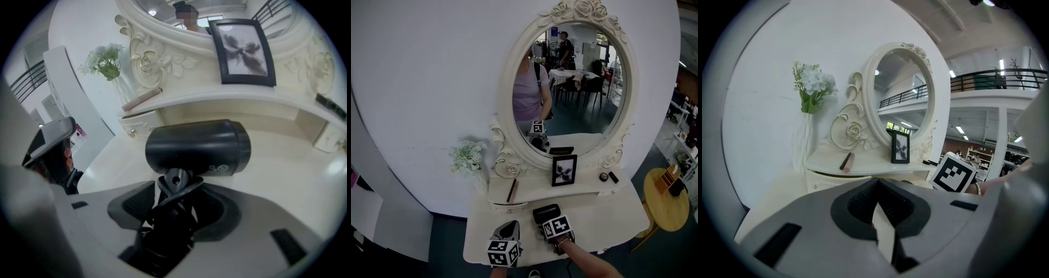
How far off is the black hair dryer at pixel (198, 148) from whoever took this picture? Answer in cm. -> Somewhere near 8.3 cm.
How far off is the point at (105, 186) from whoever took this picture? Answer in cm. -> Somewhere near 13.9 cm.
How far off is the point at (133, 178) from whoever took this picture? Answer in cm. -> Somewhere near 13.9 cm.
